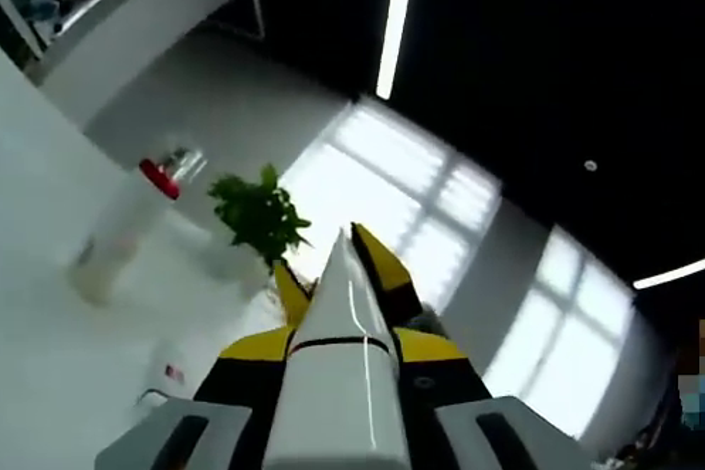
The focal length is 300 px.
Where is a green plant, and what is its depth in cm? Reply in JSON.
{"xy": [258, 217], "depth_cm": 90.1}
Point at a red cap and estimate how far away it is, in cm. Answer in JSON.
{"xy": [159, 178], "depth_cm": 21.8}
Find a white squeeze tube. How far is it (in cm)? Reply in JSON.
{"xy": [343, 402], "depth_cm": 5.8}
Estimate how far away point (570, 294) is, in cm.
213.4
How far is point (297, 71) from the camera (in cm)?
309.1
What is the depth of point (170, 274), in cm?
44.3
